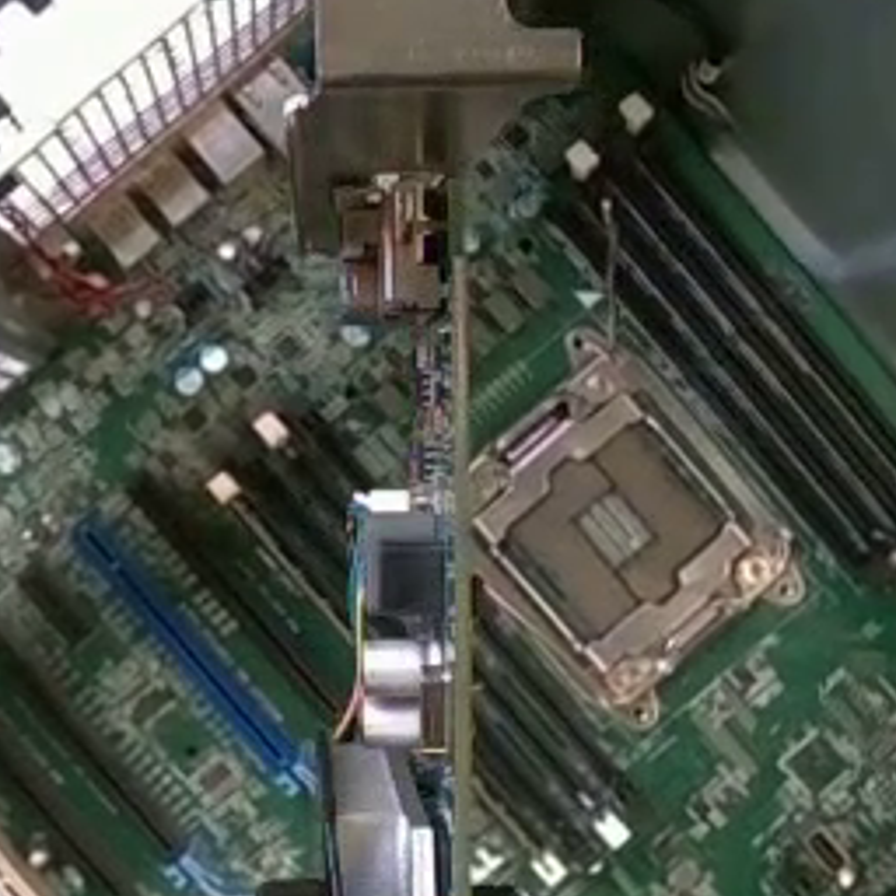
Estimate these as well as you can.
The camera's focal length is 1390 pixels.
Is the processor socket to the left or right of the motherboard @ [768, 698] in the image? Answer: Left
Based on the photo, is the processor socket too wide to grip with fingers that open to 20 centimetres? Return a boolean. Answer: False
